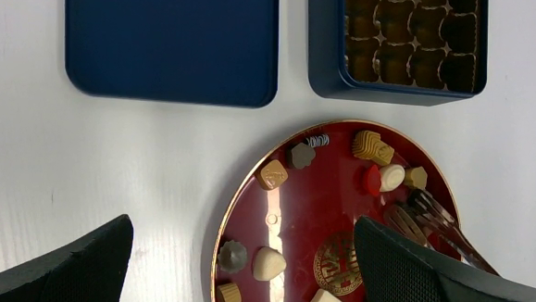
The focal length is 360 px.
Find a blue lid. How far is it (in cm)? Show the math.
Position in the image: (168, 29)
Endpoints: (66, 32), (277, 32)
Size in the image = 277 - 66 = 211 px
True size ~ 19.1 cm
Distance = focal length * true size / size in the image = 360 * 19.1 / 211 = 32.6 cm
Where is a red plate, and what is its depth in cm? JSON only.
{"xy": [306, 217], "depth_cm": 37.4}
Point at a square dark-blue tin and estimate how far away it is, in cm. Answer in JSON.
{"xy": [396, 31], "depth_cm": 35.6}
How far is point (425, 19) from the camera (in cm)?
37.0
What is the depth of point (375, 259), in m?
0.127
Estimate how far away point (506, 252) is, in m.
0.485
